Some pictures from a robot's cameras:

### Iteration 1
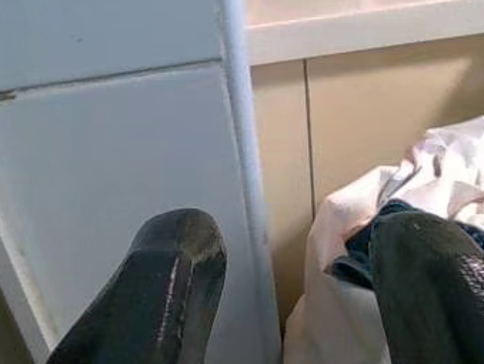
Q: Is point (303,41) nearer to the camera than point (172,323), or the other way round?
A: point (172,323)
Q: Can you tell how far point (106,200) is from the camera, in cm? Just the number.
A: 31.1
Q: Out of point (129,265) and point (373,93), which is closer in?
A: point (129,265)

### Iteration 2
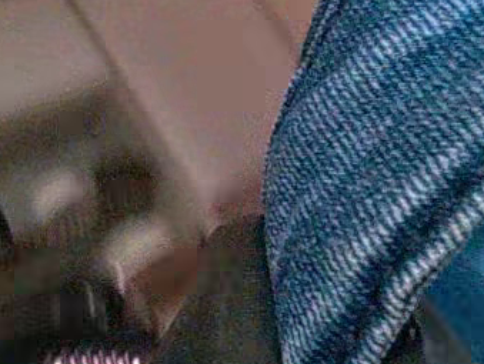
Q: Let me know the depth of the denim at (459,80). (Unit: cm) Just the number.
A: 5.9
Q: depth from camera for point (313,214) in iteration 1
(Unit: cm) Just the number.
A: 64.9
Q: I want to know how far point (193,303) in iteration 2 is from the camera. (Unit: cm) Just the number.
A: 7.0
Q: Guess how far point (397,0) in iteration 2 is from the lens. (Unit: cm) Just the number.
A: 6.7
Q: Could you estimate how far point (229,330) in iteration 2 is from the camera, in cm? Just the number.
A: 6.3
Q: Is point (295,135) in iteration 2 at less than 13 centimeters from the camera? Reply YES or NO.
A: YES
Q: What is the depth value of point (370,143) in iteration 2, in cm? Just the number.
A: 6.3
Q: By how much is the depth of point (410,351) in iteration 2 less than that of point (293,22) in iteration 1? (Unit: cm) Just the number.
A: 44.7
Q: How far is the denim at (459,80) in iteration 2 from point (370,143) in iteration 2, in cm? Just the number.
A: 1.1
